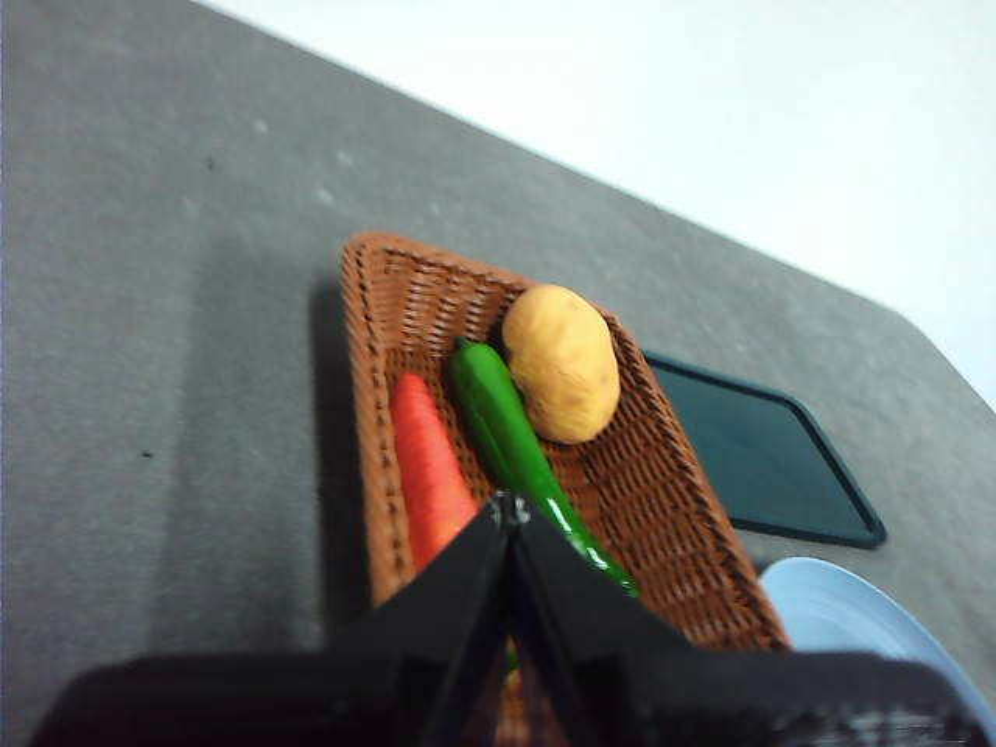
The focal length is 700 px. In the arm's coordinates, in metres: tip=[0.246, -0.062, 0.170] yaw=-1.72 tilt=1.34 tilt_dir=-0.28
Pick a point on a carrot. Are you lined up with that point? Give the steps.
Carrot: at (431, 487)
Spot straight below the gripper: below the image
Error right in the image ~ 0.024 m
Error up in the image ~ 0.121 m
Image right, in the arm's axes = (cos(yaw), sin(yaw)) = (cos(-1.72), sin(-1.72)) = (-0.149, -0.989)
Image up, in the arm's axes = (-sin(yaw), cos(yaw)) = (0.989, -0.149)
Move = error right * image right + error up * image up = 0.024 * (-0.149, -0.989) + 0.121 * (0.989, -0.149) = (0.116, -0.042) m
Target = tip + move = (0.246, -0.062) + (0.116, -0.042) = (0.362, -0.104) m
Length of the move = sqrt(0.116**2 + (-0.042)**2) = 0.123 m
Lined up (within 0.02 m)? 0.123 >= 0.02, so no
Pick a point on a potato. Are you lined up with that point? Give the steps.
Potato: at (561, 363)
Spot straight below the gripper: below the image
Error right in the image ~ 0.079 m
Error up in the image ~ 0.218 m
Image right, in the arm's axes = (cos(yaw), sin(yaw)) = (cos(-1.72), sin(-1.72)) = (-0.149, -0.989)
Image up, in the arm's axes = (-sin(yaw), cos(yaw)) = (0.989, -0.149)
Move = error right * image right + error up * image up = 0.079 * (-0.149, -0.989) + 0.218 * (0.989, -0.149) = (0.204, -0.111) m
Target = tip + move = (0.246, -0.062) + (0.204, -0.111) = (0.450, -0.173) m
Length of the move = sqrt(0.204**2 + (-0.111)**2) = 0.232 m
Lined up (within 0.02 m)? 0.232 >= 0.02, so no
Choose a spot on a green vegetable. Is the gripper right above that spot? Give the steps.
Green vegetable: at (514, 441)
Spot straight below the gripper: below the image
Error right in the image ~ 0.066 m
Error up in the image ~ 0.177 m
Image right, in the arm's axes = (cos(yaw), sin(yaw)) = (cos(-1.72), sin(-1.72)) = (-0.149, -0.989)
Image up, in the arm's axes = (-sin(yaw), cos(yaw)) = (0.989, -0.149)
Move = error right * image right + error up * image up = 0.066 * (-0.149, -0.989) + 0.177 * (0.989, -0.149) = (0.165, -0.092) m
Target = tip + move = (0.246, -0.062) + (0.165, -0.092) = (0.411, -0.154) m
Length of the move = sqrt(0.165**2 + (-0.092)**2) = 0.189 m
Lined up (within 0.02 m)? 0.189 >= 0.02, so no
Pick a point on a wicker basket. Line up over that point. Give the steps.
Wicker basket: at (397, 298)
Spot straight below the gripper: below the image
Error right in the image ~ -0.009 m
Error up in the image ~ 0.255 m
Image right, in the arm's axes = (cos(yaw), sin(yaw)) = (cos(-1.72), sin(-1.72)) = (-0.149, -0.989)
Image up, in the arm's axes = (-sin(yaw), cos(yaw)) = (0.989, -0.149)
Move = error right * image right + error up * image up = -0.009 * (-0.149, -0.989) + 0.255 * (0.989, -0.149) = (0.254, -0.029) m
Target = tip + move = (0.246, -0.062) + (0.254, -0.029) = (0.500, -0.091) m
Length of the move = sqrt(0.254**2 + (-0.029)**2) = 0.256 m
Lined up to begin with (within 0.02 m)? 0.256 >= 0.02, so no
